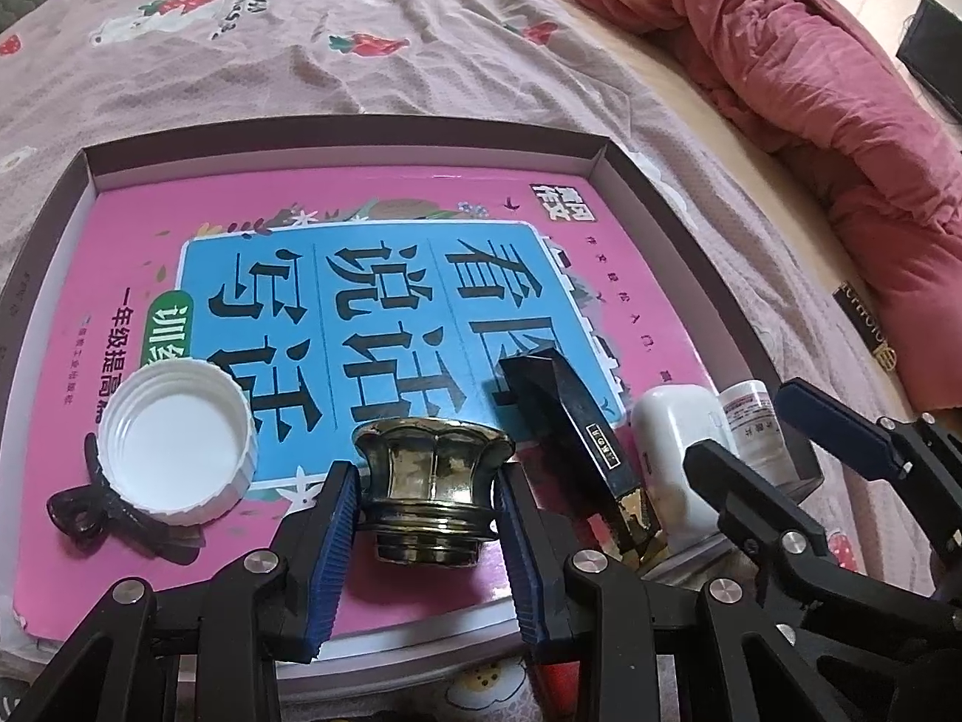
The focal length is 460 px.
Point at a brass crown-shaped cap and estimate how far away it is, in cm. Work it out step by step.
Location: (431, 486)
Endpoints: (427, 565), (433, 418)
Size in pixels = sqrt((433 - 427)^2 + (565 - 418)^2) = 147 px
Physical size: about 3.6 cm
Distance from the camera = focal length * physical size / size in pixels = 460 * 3.6 / 147 = 11.3 cm
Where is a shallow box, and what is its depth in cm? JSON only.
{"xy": [616, 157], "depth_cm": 23.9}
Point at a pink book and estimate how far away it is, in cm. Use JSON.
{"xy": [143, 220], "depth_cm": 17.7}
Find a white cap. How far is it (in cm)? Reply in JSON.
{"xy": [180, 442], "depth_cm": 12.0}
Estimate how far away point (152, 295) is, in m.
0.157
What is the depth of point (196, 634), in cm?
6.0
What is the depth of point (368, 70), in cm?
30.0
